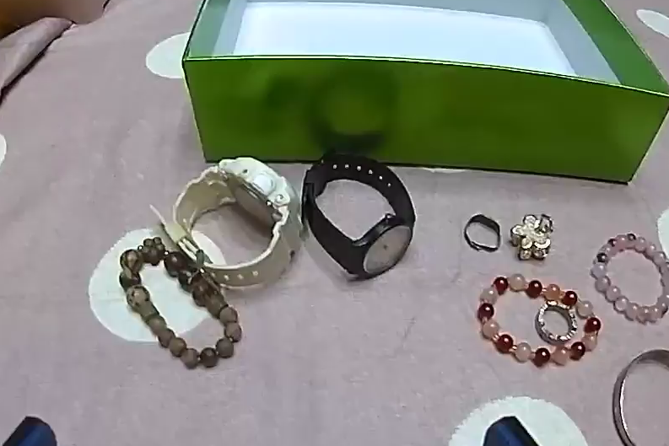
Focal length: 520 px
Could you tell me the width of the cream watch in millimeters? approx. 58 mm
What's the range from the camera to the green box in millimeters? approx. 229 mm
